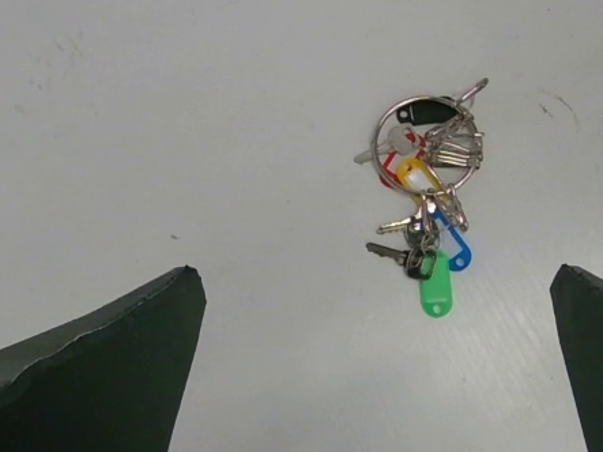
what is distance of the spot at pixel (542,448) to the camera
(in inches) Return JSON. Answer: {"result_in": 15.0}
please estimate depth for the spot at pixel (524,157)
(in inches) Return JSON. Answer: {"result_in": 17.2}
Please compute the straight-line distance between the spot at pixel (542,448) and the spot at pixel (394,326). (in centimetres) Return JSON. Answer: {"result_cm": 12.9}
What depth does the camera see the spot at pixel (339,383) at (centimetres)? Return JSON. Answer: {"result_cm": 41.8}
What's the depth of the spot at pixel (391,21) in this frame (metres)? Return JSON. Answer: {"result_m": 0.488}
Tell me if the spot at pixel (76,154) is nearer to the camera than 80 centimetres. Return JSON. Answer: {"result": true}
